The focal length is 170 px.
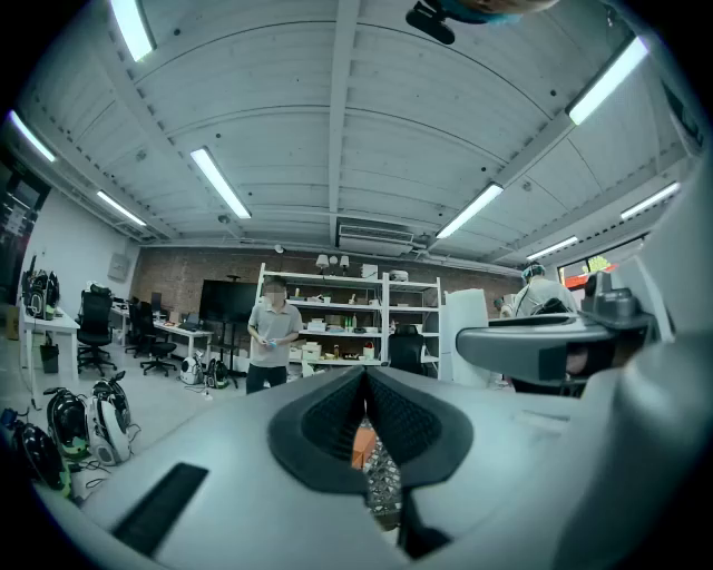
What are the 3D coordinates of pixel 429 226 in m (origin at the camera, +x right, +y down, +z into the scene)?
(1.163, -0.966, 2.641)

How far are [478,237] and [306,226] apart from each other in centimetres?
335.7

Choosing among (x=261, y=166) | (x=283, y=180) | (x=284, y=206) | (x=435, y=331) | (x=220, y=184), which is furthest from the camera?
(x=435, y=331)

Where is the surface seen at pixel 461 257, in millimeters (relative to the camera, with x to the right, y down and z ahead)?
(2535, -650, 3820)

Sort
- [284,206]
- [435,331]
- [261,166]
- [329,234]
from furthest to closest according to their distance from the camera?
1. [329,234]
2. [435,331]
3. [284,206]
4. [261,166]

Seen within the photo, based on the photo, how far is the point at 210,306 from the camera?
2.311 meters

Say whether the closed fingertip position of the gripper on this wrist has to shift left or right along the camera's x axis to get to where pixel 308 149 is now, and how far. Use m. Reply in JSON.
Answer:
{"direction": "left", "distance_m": 0.562}

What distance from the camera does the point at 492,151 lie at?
1.205 m

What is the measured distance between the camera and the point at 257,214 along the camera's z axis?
2.551 metres

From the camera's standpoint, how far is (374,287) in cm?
307.4

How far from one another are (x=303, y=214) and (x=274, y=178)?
2.705ft

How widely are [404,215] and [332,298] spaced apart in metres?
1.913

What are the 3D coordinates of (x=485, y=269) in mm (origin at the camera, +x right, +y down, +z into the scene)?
(3038, -333, 3549)

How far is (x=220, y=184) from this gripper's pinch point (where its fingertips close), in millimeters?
2249

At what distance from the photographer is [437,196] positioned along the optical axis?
2.034 m

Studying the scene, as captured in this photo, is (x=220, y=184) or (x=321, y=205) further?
(x=321, y=205)

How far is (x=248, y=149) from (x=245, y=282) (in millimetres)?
2348

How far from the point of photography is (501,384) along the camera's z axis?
2.167 metres

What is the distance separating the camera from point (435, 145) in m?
1.319

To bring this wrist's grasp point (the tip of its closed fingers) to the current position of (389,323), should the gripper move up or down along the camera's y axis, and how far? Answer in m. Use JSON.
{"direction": "down", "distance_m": 0.668}

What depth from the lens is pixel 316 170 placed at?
174.9 centimetres

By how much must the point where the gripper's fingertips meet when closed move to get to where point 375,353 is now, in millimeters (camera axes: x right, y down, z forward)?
(259, 1156, 2655)

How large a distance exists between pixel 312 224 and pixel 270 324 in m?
2.092

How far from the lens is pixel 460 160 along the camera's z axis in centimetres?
143.2

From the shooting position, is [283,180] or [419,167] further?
[283,180]

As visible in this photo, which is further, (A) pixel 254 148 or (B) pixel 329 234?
(B) pixel 329 234

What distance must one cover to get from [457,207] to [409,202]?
74.7cm
